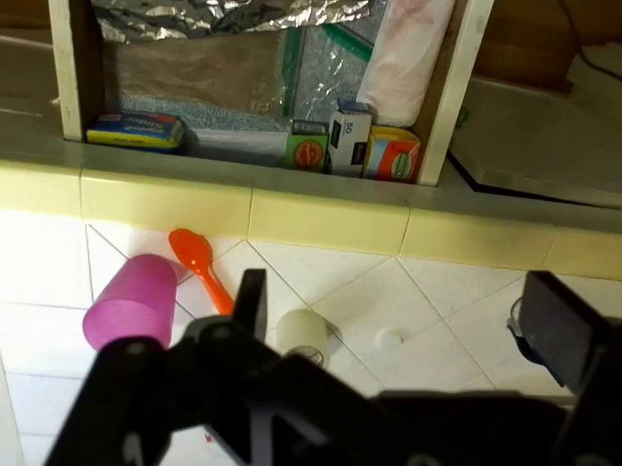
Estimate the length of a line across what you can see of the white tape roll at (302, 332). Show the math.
True size ≈ 5.8 cm
Edge pixels: (277, 324), (328, 341)
Size in the image = √((328 − 277)² + (341 − 324)²) = 54 px
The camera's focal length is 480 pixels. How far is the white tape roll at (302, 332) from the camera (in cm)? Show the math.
Distance from the camera = focal length × true size / size in the image = 480 × 5.8 / 54 = 51.6 cm
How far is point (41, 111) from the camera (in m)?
0.582
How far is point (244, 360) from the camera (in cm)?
10.4
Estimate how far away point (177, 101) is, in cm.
59.3
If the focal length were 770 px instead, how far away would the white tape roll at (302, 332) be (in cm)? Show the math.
Distance from the camera = focal length × true size / size in the image = 770 × 5.8 / 54 = 82.7 cm
